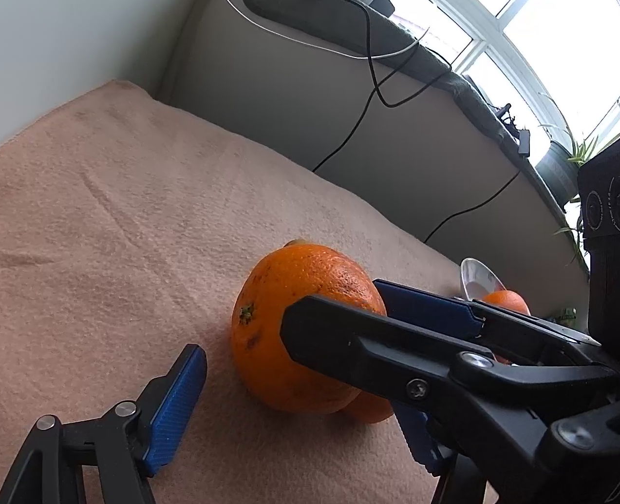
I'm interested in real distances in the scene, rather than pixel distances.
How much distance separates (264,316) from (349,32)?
36.3 centimetres

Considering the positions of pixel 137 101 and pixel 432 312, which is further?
pixel 137 101

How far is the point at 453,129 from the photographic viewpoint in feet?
1.259

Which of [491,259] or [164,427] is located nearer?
[164,427]

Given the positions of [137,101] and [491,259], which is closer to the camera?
[137,101]

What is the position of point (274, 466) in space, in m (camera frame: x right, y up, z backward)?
(-0.014, -0.092, -0.104)

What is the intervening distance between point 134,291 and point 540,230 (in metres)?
0.709

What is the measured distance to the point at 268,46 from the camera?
0.315m

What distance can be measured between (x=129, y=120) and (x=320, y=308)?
0.219 metres

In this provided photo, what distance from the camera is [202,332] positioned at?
12.9 centimetres

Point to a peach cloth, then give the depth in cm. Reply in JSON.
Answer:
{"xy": [81, 238], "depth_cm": 11.7}

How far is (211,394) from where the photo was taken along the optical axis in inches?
4.40

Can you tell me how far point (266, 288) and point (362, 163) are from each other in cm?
36.3

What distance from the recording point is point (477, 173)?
1.417ft

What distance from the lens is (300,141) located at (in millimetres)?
404

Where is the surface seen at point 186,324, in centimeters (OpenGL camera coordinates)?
(-5.6, -3.3, -12.6)

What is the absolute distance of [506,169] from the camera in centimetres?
42.2

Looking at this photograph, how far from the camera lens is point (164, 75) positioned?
13.06 inches
